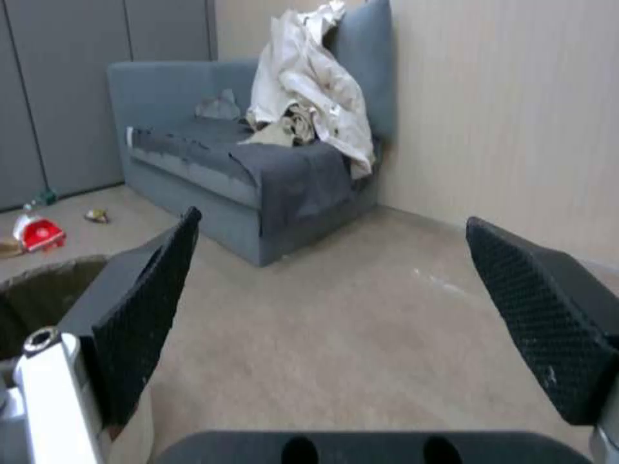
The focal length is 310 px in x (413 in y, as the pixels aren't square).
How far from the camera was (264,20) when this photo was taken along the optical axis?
73.72 inches

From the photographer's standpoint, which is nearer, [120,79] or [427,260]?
[427,260]

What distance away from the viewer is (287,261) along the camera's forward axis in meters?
1.13

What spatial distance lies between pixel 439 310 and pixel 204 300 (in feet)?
2.24

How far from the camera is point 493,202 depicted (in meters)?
1.23

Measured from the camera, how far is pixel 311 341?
791 millimetres

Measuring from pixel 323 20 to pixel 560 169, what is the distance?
971 millimetres

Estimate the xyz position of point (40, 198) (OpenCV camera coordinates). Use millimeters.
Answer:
(-1439, -138, 1656)

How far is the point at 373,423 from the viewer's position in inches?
23.72

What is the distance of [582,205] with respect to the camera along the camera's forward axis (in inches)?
41.48

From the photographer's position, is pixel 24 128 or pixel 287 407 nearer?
pixel 287 407

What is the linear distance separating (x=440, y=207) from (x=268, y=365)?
38.54 inches

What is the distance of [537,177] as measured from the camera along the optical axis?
1.12m

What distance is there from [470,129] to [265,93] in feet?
2.93

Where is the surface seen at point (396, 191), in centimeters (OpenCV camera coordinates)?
(40.5, -14.5, 149.9)

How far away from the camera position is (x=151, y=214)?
1.54 meters

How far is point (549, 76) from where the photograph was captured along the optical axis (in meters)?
1.04

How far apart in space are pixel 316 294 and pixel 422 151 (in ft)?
2.46

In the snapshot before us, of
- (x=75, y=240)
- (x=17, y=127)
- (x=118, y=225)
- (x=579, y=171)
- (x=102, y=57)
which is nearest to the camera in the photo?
(x=579, y=171)

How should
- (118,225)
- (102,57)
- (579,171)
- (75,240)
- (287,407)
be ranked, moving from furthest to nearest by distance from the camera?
(102,57) > (118,225) > (75,240) > (579,171) > (287,407)

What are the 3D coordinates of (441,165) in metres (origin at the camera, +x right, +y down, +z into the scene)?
(0.551, -0.214, 1.336)

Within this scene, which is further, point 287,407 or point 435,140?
point 435,140

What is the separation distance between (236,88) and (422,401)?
1672mm
